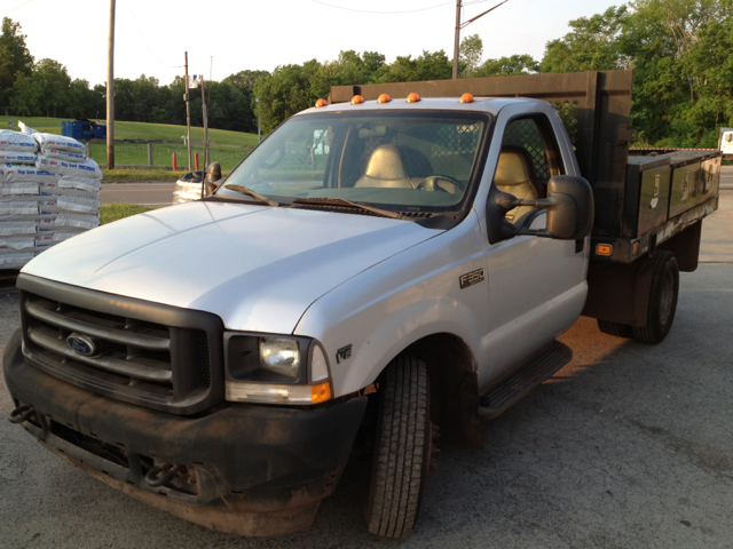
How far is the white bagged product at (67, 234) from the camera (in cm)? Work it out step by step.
Edge pixels: (52, 240), (80, 228)
Real size ≈ 33.4 cm
Apparent size = √((80 − 52)² + (240 − 228)²) = 30 px
Focal length ≈ 670 px
Distance = focal length × real size ÷ apparent size = 670 × 33.4 ÷ 30 = 745.9 cm
